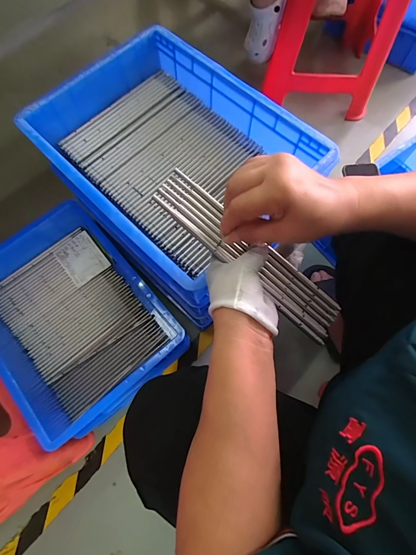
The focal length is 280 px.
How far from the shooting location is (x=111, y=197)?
1.567 ft

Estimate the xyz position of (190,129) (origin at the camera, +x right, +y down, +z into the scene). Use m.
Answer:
(-0.032, -0.267, 0.512)

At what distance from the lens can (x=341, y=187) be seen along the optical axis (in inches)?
10.31

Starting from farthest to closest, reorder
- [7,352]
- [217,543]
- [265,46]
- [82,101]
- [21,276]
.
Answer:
[265,46] > [21,276] > [7,352] > [82,101] > [217,543]

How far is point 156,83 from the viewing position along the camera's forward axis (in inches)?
21.21

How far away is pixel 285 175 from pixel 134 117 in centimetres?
39.8

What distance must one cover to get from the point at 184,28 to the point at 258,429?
1816mm

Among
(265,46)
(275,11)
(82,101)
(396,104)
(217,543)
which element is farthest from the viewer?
(396,104)

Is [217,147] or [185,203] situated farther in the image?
[217,147]

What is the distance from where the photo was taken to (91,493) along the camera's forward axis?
62.9 centimetres

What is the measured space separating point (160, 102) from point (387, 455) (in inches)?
23.46

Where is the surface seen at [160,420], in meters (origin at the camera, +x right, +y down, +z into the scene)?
(-0.056, 0.169, 0.336)

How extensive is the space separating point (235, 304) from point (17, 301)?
1.940 feet

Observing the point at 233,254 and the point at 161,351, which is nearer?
the point at 233,254

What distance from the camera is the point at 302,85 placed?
868 millimetres

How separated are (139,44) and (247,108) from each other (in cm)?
22.6

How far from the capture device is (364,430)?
0.634 feet

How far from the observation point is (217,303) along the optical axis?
0.268m

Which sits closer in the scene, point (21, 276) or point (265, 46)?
point (21, 276)

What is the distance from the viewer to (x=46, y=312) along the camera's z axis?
2.093 ft

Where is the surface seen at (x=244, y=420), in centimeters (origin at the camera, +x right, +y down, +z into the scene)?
(3.1, 12.1, 23.9)

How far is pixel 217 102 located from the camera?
509 millimetres

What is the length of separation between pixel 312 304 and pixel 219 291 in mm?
129
